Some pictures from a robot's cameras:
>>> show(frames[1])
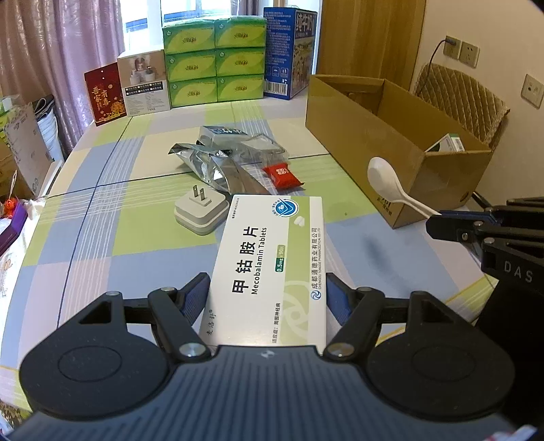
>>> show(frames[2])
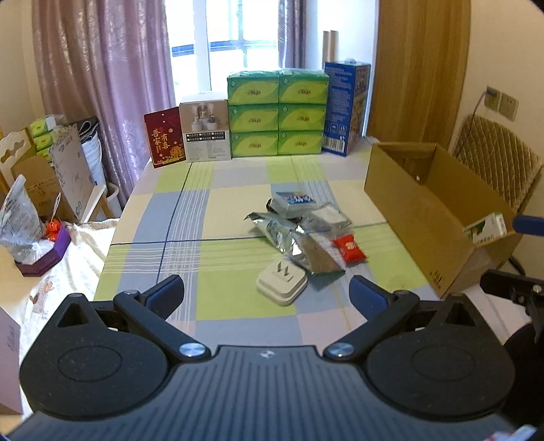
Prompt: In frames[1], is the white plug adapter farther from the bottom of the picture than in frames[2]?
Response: Yes

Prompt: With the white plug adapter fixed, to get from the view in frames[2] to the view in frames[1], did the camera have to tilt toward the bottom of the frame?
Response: Yes

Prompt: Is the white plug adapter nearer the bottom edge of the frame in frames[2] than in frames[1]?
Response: Yes

